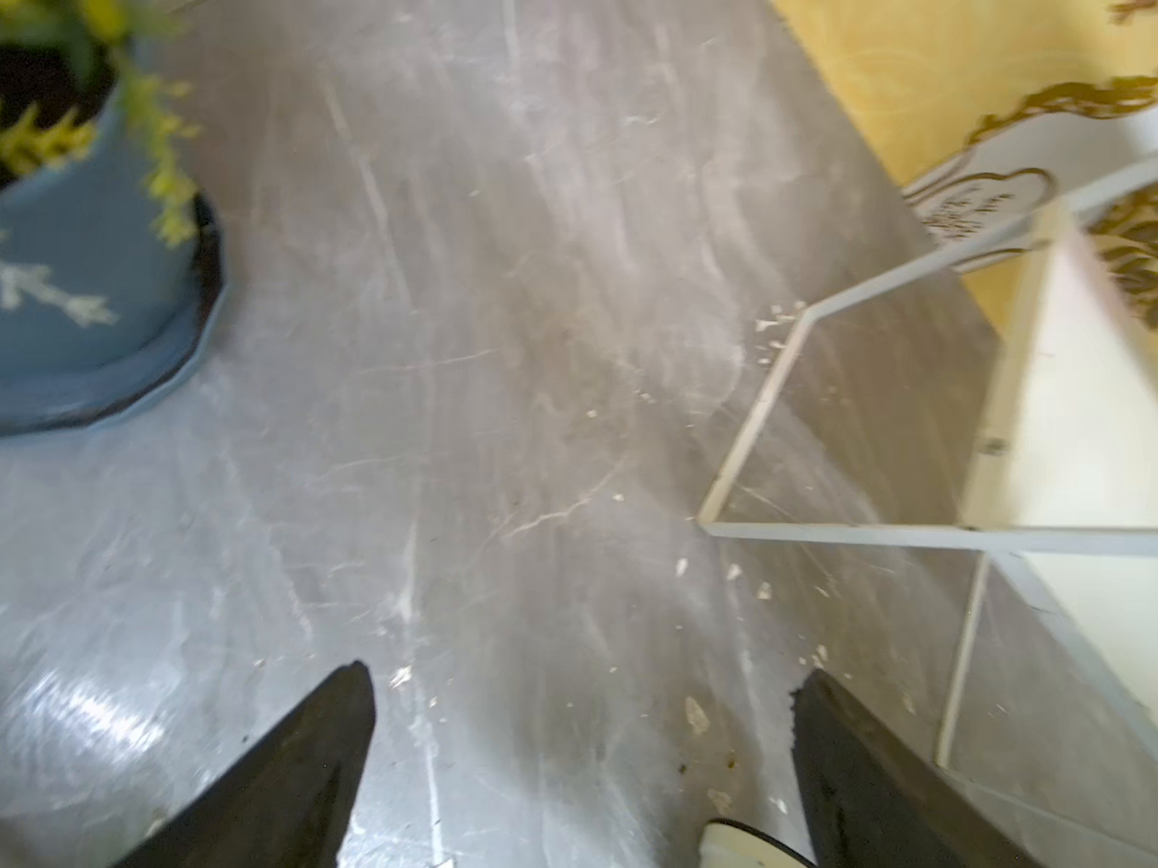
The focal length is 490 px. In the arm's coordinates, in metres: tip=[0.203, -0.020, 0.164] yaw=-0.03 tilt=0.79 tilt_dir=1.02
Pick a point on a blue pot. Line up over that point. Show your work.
Blue pot: pixel (40, 384)
Spot straight below the gripper: (427, 593)
Error right in the picture ≈ -0.147 m
Error up in the picture ≈ 0.080 m
Picture right, in the arm's axes = (cos(yaw), sin(yaw)) = (cos(-0.03), sin(-0.03)) = (1.000, -0.030)
Picture up, in the arm's axes = (-sin(yaw), cos(yaw)) = (0.030, 1.000)
Move = error right × picture right + error up × picture up = -0.147 × (1.000, -0.030) + 0.080 × (0.030, 1.000) = (-0.145, 0.084) m
Target = tip + move = (0.203, -0.020) + (-0.145, 0.084) = (0.058, 0.064) m
Distance to move = √((-0.145)² + 0.084²) = 0.168 m
Lined up already (within 0.02 m)? 0.168 ≥ 0.02, so no
